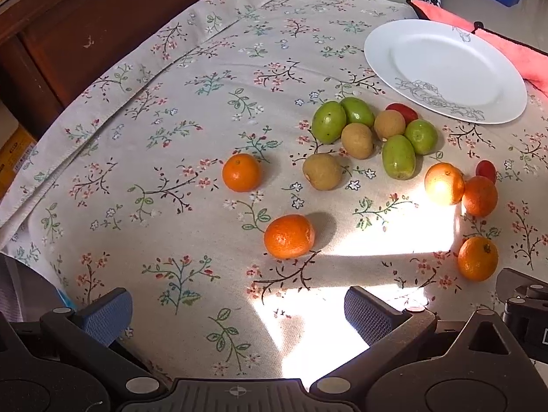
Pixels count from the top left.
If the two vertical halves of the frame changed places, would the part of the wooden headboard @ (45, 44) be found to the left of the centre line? no
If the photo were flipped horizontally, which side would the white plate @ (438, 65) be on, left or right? left
